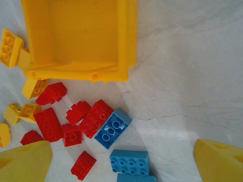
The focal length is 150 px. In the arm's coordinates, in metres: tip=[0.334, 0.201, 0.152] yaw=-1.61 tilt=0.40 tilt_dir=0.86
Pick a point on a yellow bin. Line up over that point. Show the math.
Yellow bin: pixel (127, 38)
Spot straight below the gripper: (150, 95)
Error right in the picture ≈ -0.015 m
Error up in the picture ≈ 0.073 m
Picture right, in the arm's axes = (cos(yaw), sin(yaw)) = (cos(-1.61), sin(-1.61)) = (-0.039, -0.999)
Picture up, in the arm's axes = (-sin(yaw), cos(yaw)) = (0.999, -0.039)
Move = error right * picture right + error up * picture up = -0.015 * (-0.039, -0.999) + 0.073 * (0.999, -0.039) = (0.074, 0.012) m
Target = tip + move = (0.334, 0.201) + (0.074, 0.012) = (0.408, 0.213) m
Length of the move = sqrt(0.074^2 + 0.012^2) = 0.075 m
Lined up before moving (within 0.02 m)? 0.075 >= 0.02, so no
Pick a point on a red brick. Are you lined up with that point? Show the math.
Red brick: pixel (95, 118)
Spot straight below the gripper: (150, 95)
Error right in the picture ≈ -0.087 m
Error up in the picture ≈ -0.038 m
Picture right, in the arm's axes = (cos(yaw), sin(yaw)) = (cos(-1.61), sin(-1.61)) = (-0.039, -0.999)
Picture up, in the arm's axes = (-sin(yaw), cos(yaw)) = (0.999, -0.039)
Move = error right * picture right + error up * picture up = -0.087 * (-0.039, -0.999) + (-0.038) * (0.999, -0.039) = (-0.035, 0.088) m
Target = tip + move = (0.334, 0.201) + (-0.035, 0.088) = (0.299, 0.289) m
Length of the move = sqrt((-0.035)^2 + 0.088^2) = 0.095 m
Lined up (within 0.02 m)? 0.095 >= 0.02, so no
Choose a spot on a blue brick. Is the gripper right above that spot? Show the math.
Blue brick: pixel (113, 128)
Spot straight below the gripper: (150, 95)
Error right in the picture ≈ -0.055 m
Error up in the picture ≈ -0.051 m
Picture right, in the arm's axes = (cos(yaw), sin(yaw)) = (cos(-1.61), sin(-1.61)) = (-0.039, -0.999)
Picture up, in the arm's axes = (-sin(yaw), cos(yaw)) = (0.999, -0.039)
Move = error right * picture right + error up * picture up = -0.055 * (-0.039, -0.999) + (-0.051) * (0.999, -0.039) = (-0.049, 0.057) m
Target = tip + move = (0.334, 0.201) + (-0.049, 0.057) = (0.285, 0.258) m
Length of the move = sqrt((-0.049)^2 + 0.057^2) = 0.075 m
Lined up (within 0.02 m)? 0.075 >= 0.02, so no
